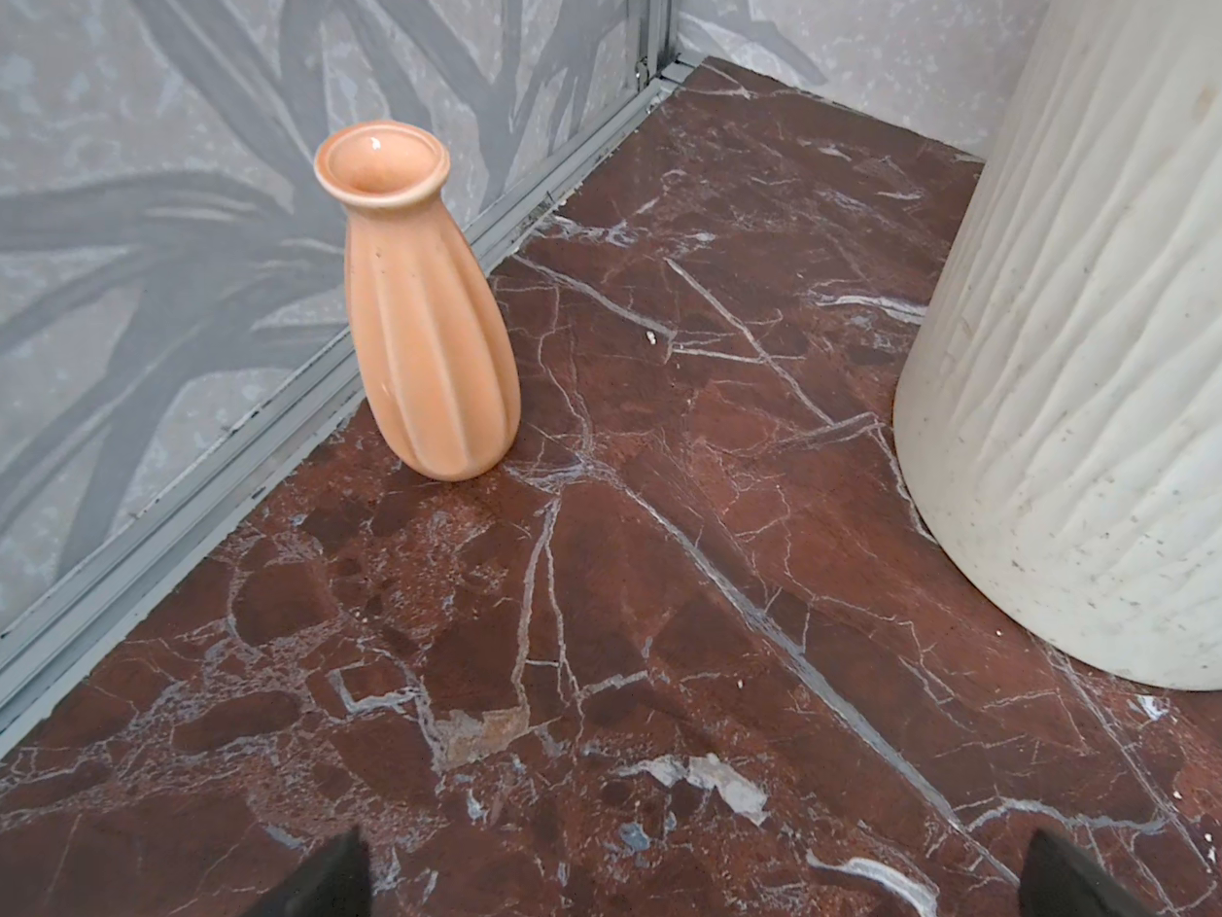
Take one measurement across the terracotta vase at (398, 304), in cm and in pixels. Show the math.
Physical span ≈ 4.7 cm
Opposite edges: (349, 316), (486, 283)
Span in the image = sqrt((486 - 349)^2 + (316 - 283)^2) = 141 px
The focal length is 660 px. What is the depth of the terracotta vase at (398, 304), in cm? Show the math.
Depth = focal length * physical span / span in the image = 660 * 4.7 / 141 = 22.0 cm
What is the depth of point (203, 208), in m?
0.294
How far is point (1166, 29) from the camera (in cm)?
15.6
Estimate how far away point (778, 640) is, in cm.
27.1
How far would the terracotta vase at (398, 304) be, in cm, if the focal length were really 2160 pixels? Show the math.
Depth = focal length * physical span / span in the image = 2160 * 4.7 / 141 = 72.0 cm
